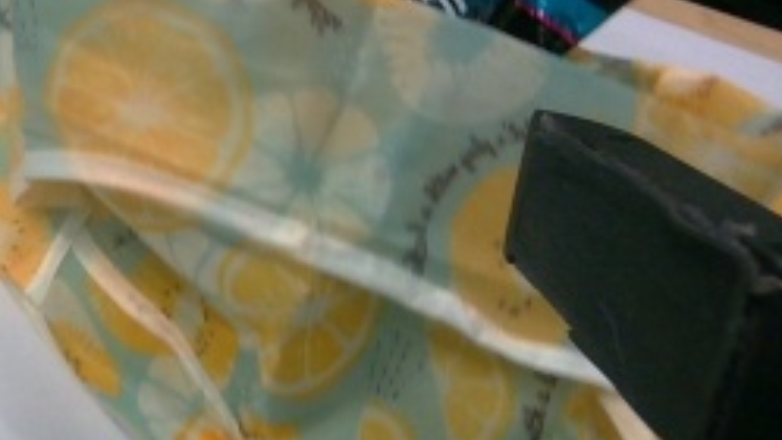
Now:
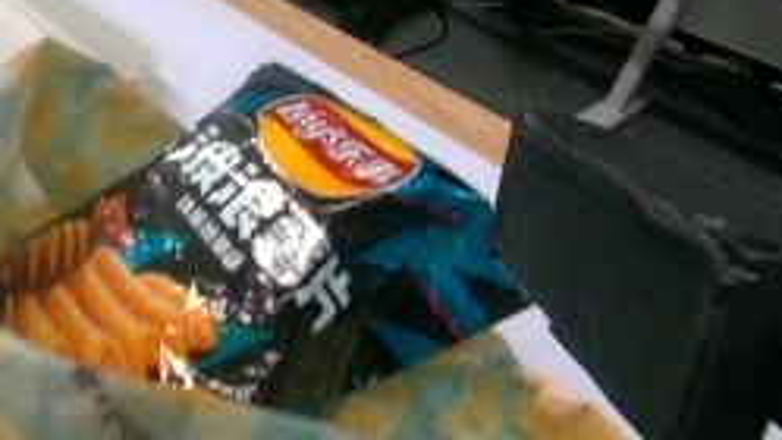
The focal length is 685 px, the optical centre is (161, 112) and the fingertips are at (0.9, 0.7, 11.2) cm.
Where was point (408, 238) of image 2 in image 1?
out of view
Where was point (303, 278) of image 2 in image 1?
out of view
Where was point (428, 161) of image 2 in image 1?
out of view
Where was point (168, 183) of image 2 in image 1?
out of view
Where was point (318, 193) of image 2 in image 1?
out of view
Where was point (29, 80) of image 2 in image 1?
out of view
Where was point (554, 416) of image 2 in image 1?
[677, 97]
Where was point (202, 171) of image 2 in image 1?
out of view
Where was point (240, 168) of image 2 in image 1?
out of view
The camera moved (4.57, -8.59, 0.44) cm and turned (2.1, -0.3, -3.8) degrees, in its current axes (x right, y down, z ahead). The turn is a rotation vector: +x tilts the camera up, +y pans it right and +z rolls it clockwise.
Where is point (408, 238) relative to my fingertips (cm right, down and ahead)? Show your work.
Same point in image 1: out of view, so can't triangulate
Depth: about 24.9 cm
Right of the camera = (x - centre x) * depth / focal length = (408 - 161) * 24.9 / 685 = 9.0 cm
Down from the camera = (y - centre y) * depth / focal length = (238 - 112) * 24.9 / 685 = 4.6 cm
Offset = (right, down, depth) - fingertips = (9.0, 4.6, 24.9) - (0.9, 0.7, 11.2) = (8.1, 3.9, 13.7) cm
Between the fingers? no
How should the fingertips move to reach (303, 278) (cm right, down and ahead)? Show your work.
Same point in image 1: out of view, so can't triangulate
Depth: about 22.6 cm
Right of the camera = (x - centre x) * depth / focal length = (303 - 161) * 22.6 / 685 = 4.7 cm
Down from the camera = (y - centre y) * depth / focal length = (278 - 112) * 22.6 / 685 = 5.5 cm
Offset = (right, down, depth) - fingertips = (4.7, 5.5, 22.6) - (0.9, 0.7, 11.2) = (3.8, 4.8, 11.4) cm
Between the fingers? no
